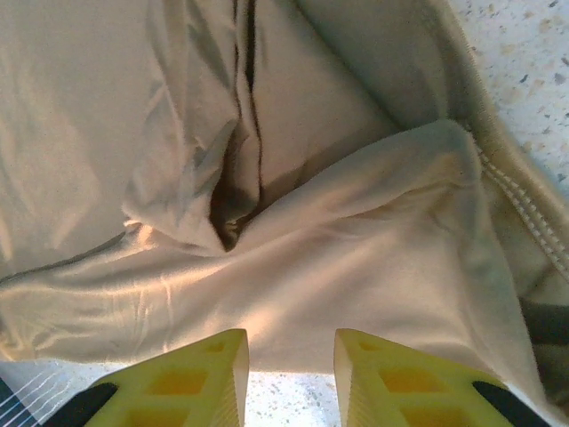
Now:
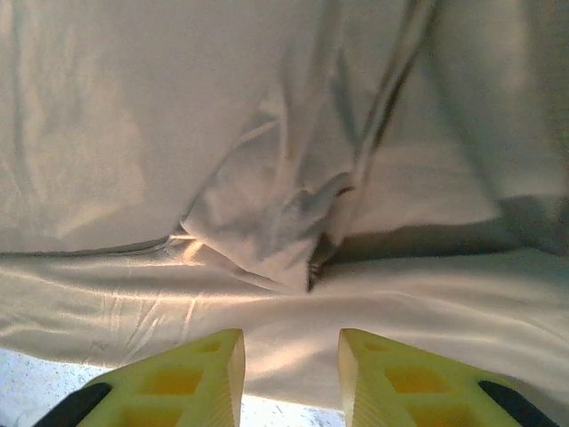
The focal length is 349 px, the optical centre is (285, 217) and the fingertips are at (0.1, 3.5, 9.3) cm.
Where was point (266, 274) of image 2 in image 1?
[189, 239]
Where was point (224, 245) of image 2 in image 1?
[153, 219]
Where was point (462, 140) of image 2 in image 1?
[324, 51]
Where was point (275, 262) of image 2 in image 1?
[187, 225]
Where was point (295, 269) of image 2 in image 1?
[203, 228]
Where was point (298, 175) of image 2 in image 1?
[186, 133]
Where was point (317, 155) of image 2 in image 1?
[199, 107]
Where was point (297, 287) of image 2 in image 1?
[214, 247]
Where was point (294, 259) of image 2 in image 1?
[199, 218]
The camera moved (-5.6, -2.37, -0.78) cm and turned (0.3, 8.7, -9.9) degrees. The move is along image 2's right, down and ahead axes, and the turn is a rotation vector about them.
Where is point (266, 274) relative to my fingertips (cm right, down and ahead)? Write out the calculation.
Same point in image 1: (189, 239)
Lens distortion: small
With the camera's turn undone = (189, 239) rotated by (-0.3, -8.7, 9.9) degrees = (127, 220)
Disparity in x = 127 - 266 = -139 px
Pixels from centre = 127 - 285 = -158 px
Depth = (focal length × move right - pixels from centre × move ahead) / disparity = (349 × (-5.6) - (-158) × (-0.78)) / (-139) = (-1954.4 - 123.24) / (-139) = -2077.64 / (-139) = 14.9 cm
Right of the camera = (x - centre x) × depth / focal length = (266 - 285) × 14.9 / 349 = -0.8 cm
Down from the camera = (y - centre y) × depth / focal length = (274 - 217) × 14.9 / 349 = 2.4 cm
Offset = (right, down, depth) - fingertips = (-0.8, 2.4, 14.9) - (0.1, 3.5, 9.3) = (-0.9, -1.1, 5.6) cm
If I closed now, would that point be between the fingertips? no
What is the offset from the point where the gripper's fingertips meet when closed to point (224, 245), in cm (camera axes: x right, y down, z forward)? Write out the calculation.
Same point in image 1: (153, 219)
Lens distortion: small
With the camera's turn undone = (153, 219) rotated by (-0.3, -8.7, 9.9) degrees = (90, 192)
Disparity in x = 90 - 224 = -134 px
Pixels from centre = 90 - 285 = -195 px
Depth = (focal length × move right - pixels from centre × move ahead) / disparity = (349 × (-5.6) - (-195) × (-0.78)) / (-134) = (-1954.4 - 152.1) / (-134) = -2106.5 / (-134) = 15.7 cm
Right of the camera = (x - centre x) × depth / focal length = (224 - 285) × 15.7 / 349 = -2.7 cm
Down from the camera = (y - centre y) × depth / focal length = (245 - 217) × 15.7 / 349 = 1.3 cm
Offset = (right, down, depth) - fingertips = (-2.7, 1.3, 15.7) - (0.1, 3.5, 9.3) = (-2.8, -2.2, 6.4) cm
If I closed now, would that point be between the fingertips? no
